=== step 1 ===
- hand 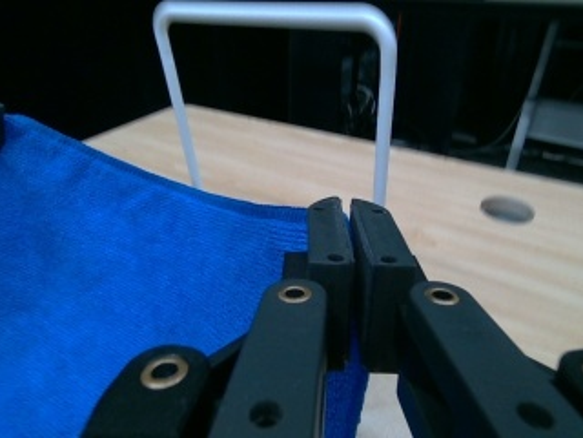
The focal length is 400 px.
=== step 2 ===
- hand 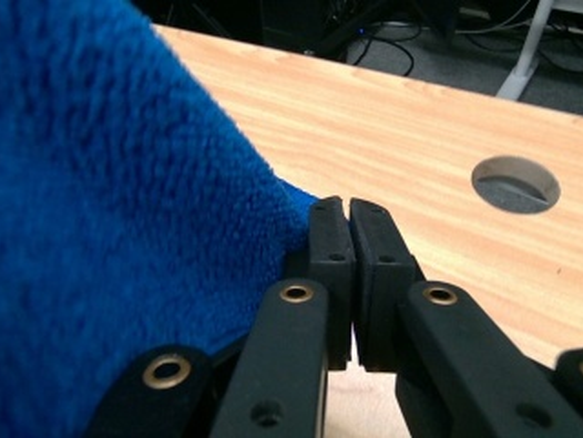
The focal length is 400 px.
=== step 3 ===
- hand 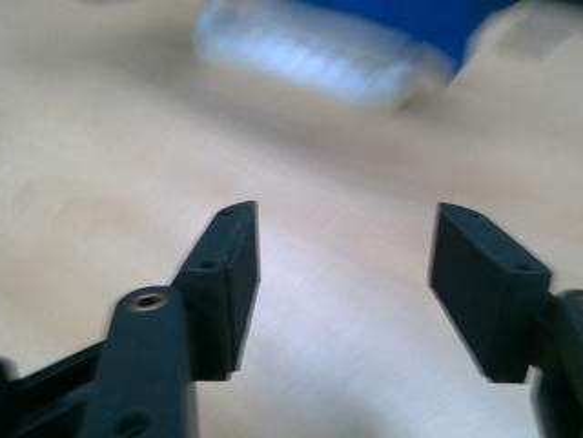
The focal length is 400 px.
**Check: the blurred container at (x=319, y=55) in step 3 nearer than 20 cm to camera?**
nope

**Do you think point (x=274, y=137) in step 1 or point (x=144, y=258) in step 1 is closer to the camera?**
point (x=144, y=258) in step 1

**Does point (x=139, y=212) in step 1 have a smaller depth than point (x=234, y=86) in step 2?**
yep

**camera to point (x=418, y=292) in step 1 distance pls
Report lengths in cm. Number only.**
7.1

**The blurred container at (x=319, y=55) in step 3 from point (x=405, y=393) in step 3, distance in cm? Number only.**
22.4

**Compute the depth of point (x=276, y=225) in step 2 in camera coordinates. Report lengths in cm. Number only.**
8.9

